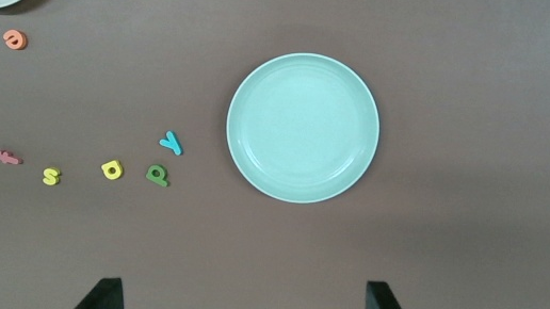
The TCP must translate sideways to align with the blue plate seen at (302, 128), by 5.1 cm to the right.
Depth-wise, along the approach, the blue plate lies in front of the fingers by 40.2 cm.
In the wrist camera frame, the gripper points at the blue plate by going up.
